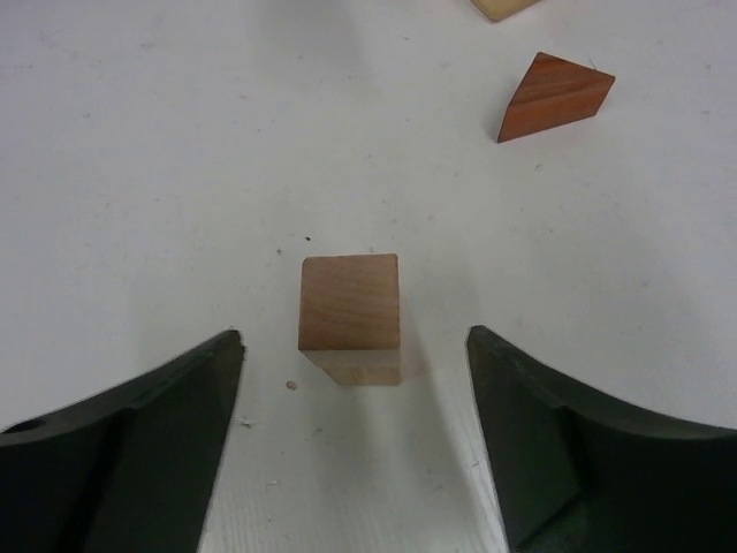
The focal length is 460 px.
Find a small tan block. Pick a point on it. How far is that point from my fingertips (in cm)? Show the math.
Where the fingertips would meet: pixel (354, 339), depth: about 14.9 cm
Small tan block: pixel (349, 302), depth: about 13.3 cm
Forward = object depth - fingertip depth = 13.3 - 14.9 = -1.6 cm
Right of the fingertips: about -0.1 cm
Down from the fingertips: about -1.3 cm
Total distance = sqrt(forward^2 + right^2 + down^2) = sqrt((-1.6)^2 + (-0.1)^2 + (-1.3)^2) = 2.1 cm
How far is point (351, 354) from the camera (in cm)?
13.5
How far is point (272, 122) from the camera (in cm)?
27.2
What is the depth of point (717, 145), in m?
0.244
